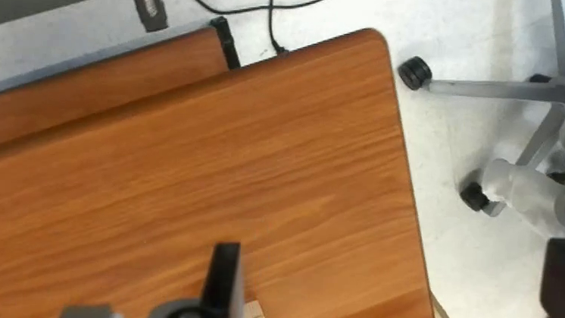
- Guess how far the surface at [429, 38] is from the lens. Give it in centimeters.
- Around 129.3 cm.
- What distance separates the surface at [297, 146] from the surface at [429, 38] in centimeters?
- Around 92.2 cm.
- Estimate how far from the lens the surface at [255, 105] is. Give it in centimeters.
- Around 45.4 cm.
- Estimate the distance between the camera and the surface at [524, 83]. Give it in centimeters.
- Around 126.4 cm.
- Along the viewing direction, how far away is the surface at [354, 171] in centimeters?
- Around 49.3 cm.
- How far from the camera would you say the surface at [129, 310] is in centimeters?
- Around 48.3 cm.
